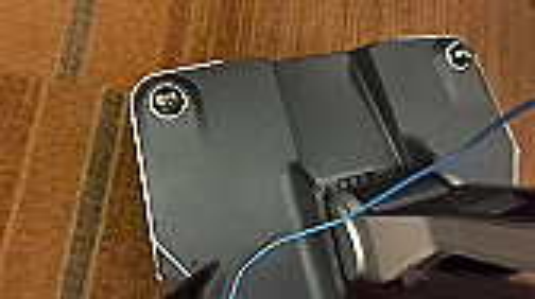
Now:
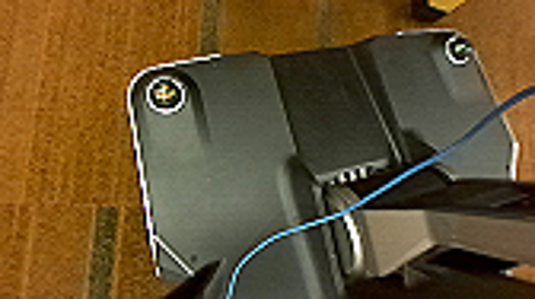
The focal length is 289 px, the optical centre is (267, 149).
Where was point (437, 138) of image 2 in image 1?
[440, 144]
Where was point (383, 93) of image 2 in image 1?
[383, 97]
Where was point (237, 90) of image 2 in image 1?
[238, 96]
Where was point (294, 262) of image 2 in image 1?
[296, 268]
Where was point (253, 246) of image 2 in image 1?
[253, 252]
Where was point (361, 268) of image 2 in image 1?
[363, 274]
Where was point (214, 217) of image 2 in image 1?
[216, 223]
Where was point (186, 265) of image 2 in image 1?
[186, 271]
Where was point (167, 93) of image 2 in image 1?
[169, 100]
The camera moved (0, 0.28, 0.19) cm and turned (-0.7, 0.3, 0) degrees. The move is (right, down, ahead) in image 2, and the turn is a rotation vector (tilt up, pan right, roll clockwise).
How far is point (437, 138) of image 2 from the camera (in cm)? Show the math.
Same point in image 1: (440, 144)
Lens distortion: small
Without the rotation = (440, 144) rotated by (0.7, -0.3, 0) degrees = (438, 140)
Disparity in y = 140 - 138 = 2 px, too small to triangulate
Estimated depth ~ 50.1 cm
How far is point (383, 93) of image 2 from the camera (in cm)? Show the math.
Same point in image 1: (383, 97)
Lens distortion: small
Without the rotation = (383, 97) rotated by (0.7, -0.3, 0) degrees = (382, 93)
Disparity in x = 382 - 383 = -1 px, too small to triangulate
Estimated depth ~ 50.6 cm
